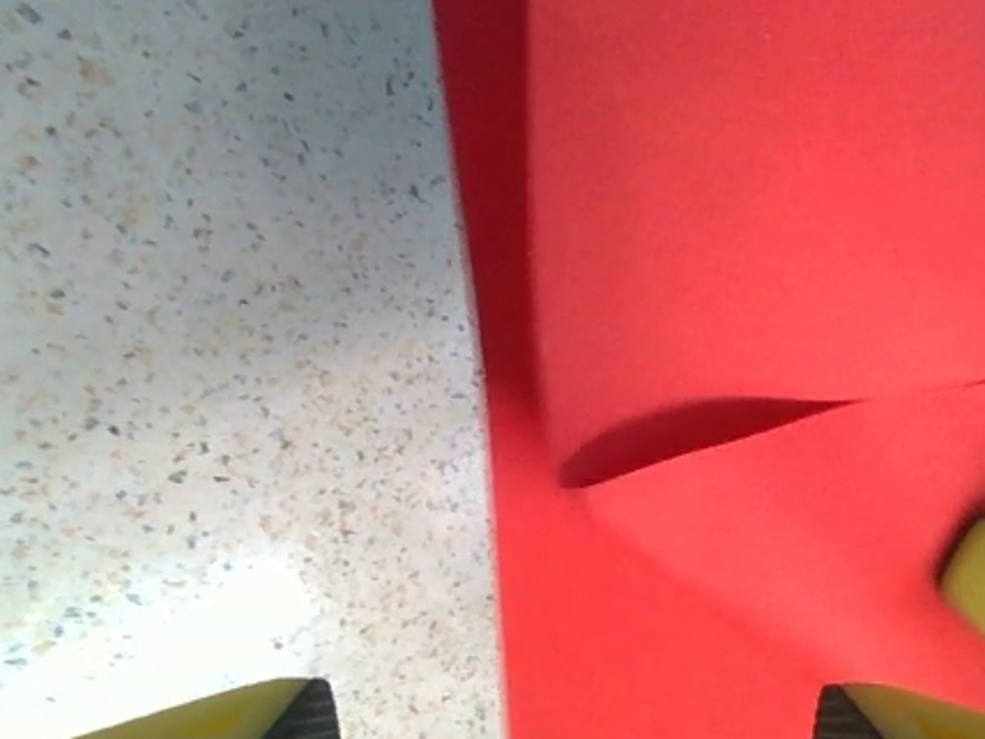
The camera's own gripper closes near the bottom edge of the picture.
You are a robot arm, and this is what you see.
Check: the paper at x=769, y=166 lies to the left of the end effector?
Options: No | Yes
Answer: No
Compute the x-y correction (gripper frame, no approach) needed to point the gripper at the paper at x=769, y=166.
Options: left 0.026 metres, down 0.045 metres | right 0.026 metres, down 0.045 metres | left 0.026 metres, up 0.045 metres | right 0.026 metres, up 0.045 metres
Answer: right 0.026 metres, up 0.045 metres
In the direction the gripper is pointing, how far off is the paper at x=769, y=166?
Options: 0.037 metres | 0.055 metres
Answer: 0.055 metres
